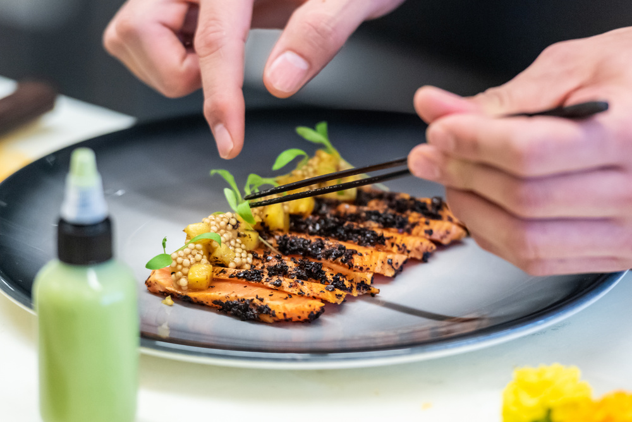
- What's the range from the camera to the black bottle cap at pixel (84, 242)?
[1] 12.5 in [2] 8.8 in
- [1]
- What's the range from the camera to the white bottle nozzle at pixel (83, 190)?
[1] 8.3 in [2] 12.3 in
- [2]
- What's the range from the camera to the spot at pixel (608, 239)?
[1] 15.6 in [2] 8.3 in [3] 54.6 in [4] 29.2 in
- [1]
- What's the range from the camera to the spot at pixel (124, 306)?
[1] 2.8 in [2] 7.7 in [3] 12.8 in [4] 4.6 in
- [3]
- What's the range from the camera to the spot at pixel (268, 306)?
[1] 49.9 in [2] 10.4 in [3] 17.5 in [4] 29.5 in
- [3]
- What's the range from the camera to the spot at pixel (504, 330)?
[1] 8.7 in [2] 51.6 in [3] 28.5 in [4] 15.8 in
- [4]
